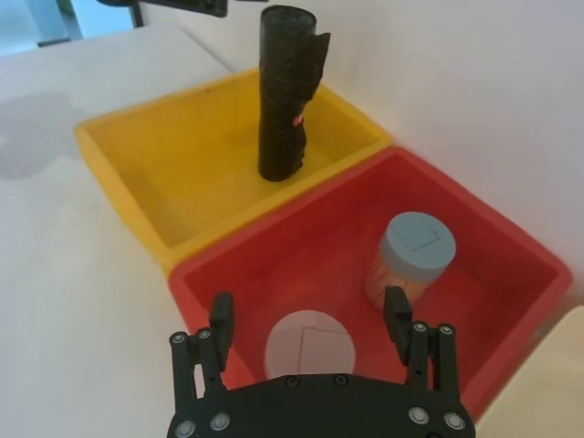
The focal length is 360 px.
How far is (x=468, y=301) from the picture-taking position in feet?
1.031

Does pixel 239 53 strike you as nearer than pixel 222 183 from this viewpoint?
No

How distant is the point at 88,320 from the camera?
286 mm

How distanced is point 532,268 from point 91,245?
37.6 centimetres

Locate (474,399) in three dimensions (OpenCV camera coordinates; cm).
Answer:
(10.1, 10.1, 19.9)

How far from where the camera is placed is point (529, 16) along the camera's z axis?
0.759ft

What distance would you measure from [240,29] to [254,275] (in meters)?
0.355

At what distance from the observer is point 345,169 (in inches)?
12.25

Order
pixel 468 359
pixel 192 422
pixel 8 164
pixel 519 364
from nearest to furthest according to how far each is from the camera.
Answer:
pixel 192 422 → pixel 519 364 → pixel 468 359 → pixel 8 164

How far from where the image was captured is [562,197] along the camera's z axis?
0.266m

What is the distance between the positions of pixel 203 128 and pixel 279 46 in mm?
157

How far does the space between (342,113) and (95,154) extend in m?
0.236

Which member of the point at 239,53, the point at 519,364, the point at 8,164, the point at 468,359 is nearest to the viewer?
the point at 519,364

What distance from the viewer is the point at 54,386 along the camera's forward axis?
0.260 metres

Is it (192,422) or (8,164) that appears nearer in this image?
(192,422)

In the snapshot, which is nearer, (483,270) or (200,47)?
(483,270)

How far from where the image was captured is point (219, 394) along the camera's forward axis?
110mm

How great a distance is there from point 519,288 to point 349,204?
159 mm

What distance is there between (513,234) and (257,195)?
234 mm

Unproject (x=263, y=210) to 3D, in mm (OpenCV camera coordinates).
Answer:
(-23, -7, 271)

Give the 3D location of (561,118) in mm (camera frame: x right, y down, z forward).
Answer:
(184, -69, 243)

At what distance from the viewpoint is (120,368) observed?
267 millimetres

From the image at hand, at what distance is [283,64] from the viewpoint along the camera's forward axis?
0.278 metres
